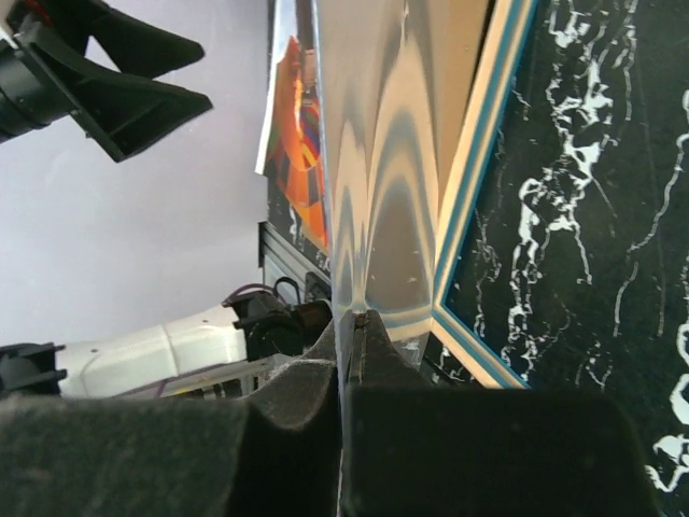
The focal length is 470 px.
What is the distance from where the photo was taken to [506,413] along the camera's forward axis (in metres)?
0.032

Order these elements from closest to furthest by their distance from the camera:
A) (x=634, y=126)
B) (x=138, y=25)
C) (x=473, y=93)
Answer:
(x=634, y=126), (x=473, y=93), (x=138, y=25)

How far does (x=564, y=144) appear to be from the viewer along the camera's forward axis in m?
0.319

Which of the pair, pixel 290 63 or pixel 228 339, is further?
pixel 290 63

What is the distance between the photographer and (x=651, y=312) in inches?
10.98

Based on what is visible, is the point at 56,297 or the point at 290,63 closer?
the point at 290,63

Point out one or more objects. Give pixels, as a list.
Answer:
- clear sheet (376, 161)

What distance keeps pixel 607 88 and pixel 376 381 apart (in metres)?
0.290

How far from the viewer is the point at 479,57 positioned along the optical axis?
0.372 meters

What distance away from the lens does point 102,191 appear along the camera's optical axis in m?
0.750

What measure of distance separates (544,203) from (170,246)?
66.8cm

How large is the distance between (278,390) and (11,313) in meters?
0.845

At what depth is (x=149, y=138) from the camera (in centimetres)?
38.0

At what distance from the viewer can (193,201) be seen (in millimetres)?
822

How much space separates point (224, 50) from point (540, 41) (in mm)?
567

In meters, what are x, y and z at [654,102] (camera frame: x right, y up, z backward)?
(0.184, 0.092, -0.262)

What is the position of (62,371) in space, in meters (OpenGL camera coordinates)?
(-0.292, -0.117, -0.504)

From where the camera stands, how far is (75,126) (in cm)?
70.1
